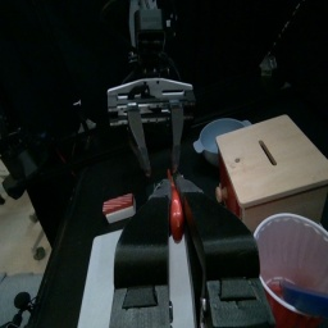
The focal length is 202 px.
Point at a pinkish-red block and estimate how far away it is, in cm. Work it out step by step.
Location: (118, 209)
Edge pixels: (103, 213), (134, 203)
Span in pixels = sqrt((134 - 103)^2 + (213 - 203)^2) = 33 px
True span: about 8.3 cm
Distance = focal length * true span / span in pixels = 202 * 8.3 / 33 = 50.8 cm
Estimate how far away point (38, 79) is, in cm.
65.1
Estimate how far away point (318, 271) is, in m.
0.270
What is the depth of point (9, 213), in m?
1.725
